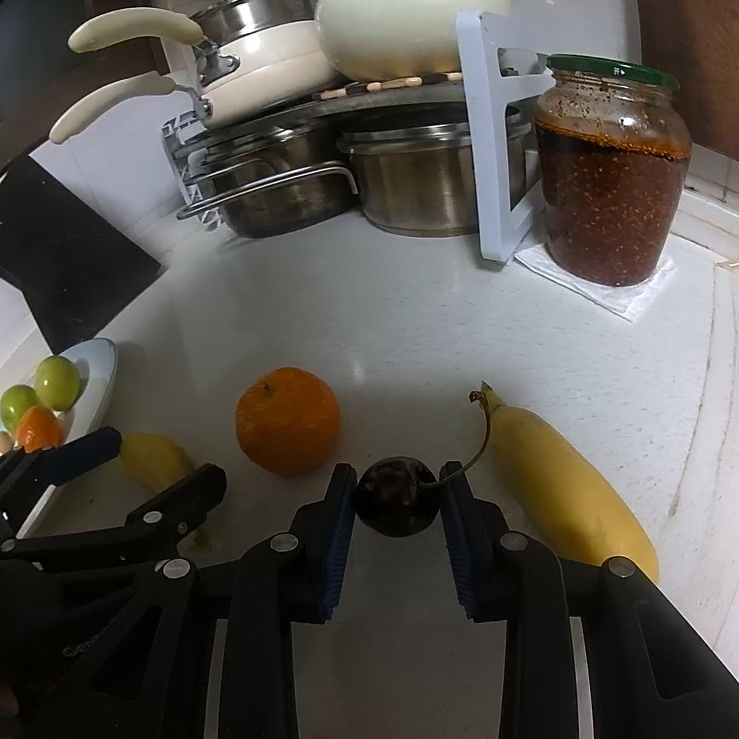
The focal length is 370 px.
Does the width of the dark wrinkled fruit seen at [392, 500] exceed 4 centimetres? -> no
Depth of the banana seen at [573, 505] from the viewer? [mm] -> 103 millimetres
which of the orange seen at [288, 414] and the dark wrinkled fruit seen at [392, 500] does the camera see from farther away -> the orange
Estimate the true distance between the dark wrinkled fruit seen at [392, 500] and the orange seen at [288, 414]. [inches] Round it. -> 2 inches
